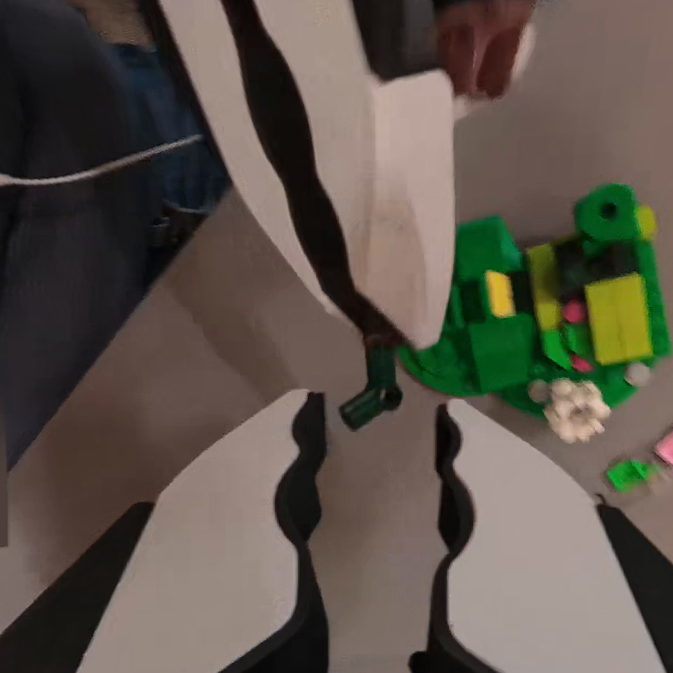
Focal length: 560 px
From where the picture was taken, the spot at pixel (550,310) is about 19 cm away.
Comparing the spot at pixel (386,658) and the spot at pixel (83,72), the more distant object is the spot at pixel (83,72).
The distance between the lens and the spot at pixel (317,449) is 12 cm.
